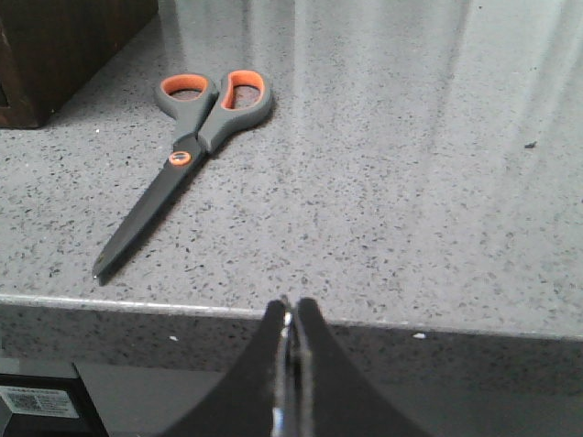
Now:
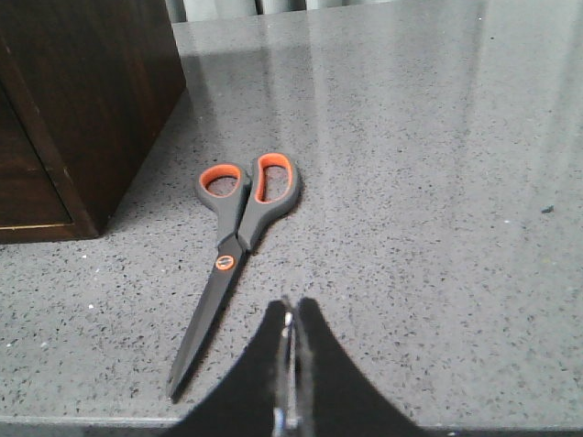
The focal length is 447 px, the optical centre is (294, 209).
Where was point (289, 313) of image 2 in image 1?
on the gripper
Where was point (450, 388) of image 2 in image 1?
[419, 290]
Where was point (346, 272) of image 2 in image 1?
[314, 182]
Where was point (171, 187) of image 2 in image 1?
[128, 93]
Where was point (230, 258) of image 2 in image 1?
[186, 154]
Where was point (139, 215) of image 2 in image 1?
[88, 114]
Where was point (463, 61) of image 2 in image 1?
[450, 22]
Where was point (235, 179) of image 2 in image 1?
[201, 93]
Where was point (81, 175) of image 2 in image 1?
[22, 47]
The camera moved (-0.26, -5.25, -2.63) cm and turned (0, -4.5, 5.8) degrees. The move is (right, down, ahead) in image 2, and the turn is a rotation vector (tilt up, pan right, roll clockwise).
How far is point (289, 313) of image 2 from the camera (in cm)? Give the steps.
Match in image 1: it moves with the camera, so can't triangulate
Depth ≈ 10.3 cm
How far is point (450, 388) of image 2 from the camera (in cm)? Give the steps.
Match in image 1: (419, 290)
Lens distortion: small
With the camera's turn undone = (419, 290) rotated by (0, 4.5, -5.8) degrees = (466, 277)
Shift in y = 277 - 388 = -111 px
Pixels from centre = 277 - 209 = 68 px
Depth = (focal length * move down - pixels from centre * move ahead) / shift = (447 * (-5.25) - 68 * (-2.63)) / (-111) = (-2346.75 - (-178.84)) / (-111) = -2167.91 / (-111) = 19.5 cm
